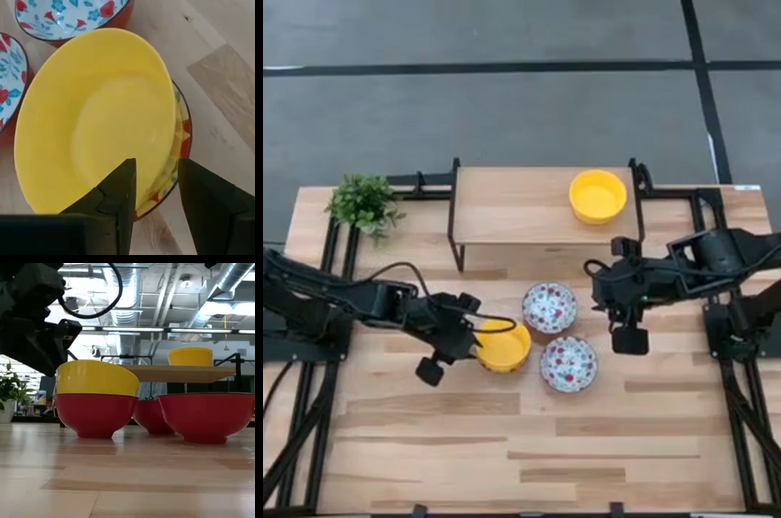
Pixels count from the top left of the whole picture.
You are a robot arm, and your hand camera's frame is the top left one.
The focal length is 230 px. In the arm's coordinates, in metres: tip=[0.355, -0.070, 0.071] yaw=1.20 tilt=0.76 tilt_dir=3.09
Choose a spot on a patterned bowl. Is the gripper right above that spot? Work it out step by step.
Patterned bowl: pixel (186, 129)
Spot straight below the gripper: (181, 188)
Error right in the picture: about 0.012 m
Error up in the picture: about 0.027 m
Picture right, in the arm's axes = (cos(yaw), sin(yaw)) = (cos(1.20), sin(1.20)) = (0.362, 0.932)
Picture up, in the arm's axes = (-sin(yaw), cos(yaw)) = (-0.932, 0.362)
Move = error right * picture right + error up * picture up = 0.012 * (0.362, 0.932) + 0.027 * (-0.932, 0.362) = (-0.021, 0.021) m
Target = tip + move = (0.355, -0.070) + (-0.021, 0.021) = (0.334, -0.049) m
Distance to move = sqrt((-0.021)^2 + 0.021^2) = 0.030 m
Lined up (within 0.02 m)? 0.030 >= 0.02, so no
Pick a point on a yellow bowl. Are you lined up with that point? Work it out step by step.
Yellow bowl: pixel (101, 121)
Spot straight below the gripper: (181, 188)
Error right in the picture: about -0.051 m
Error up in the picture: about 0.047 m
Picture right, in the arm's axes = (cos(yaw), sin(yaw)) = (cos(1.20), sin(1.20)) = (0.362, 0.932)
Picture up, in the arm's axes = (-sin(yaw), cos(yaw)) = (-0.932, 0.362)
Move = error right * picture right + error up * picture up = -0.051 * (0.362, 0.932) + 0.047 * (-0.932, 0.362) = (-0.062, -0.031) m
Target = tip + move = (0.355, -0.070) + (-0.062, -0.031) = (0.293, -0.101) m
Distance to move = sqrt((-0.062)^2 + (-0.031)^2) = 0.069 m
Lined up (within 0.02 m)? 0.069 >= 0.02, so no
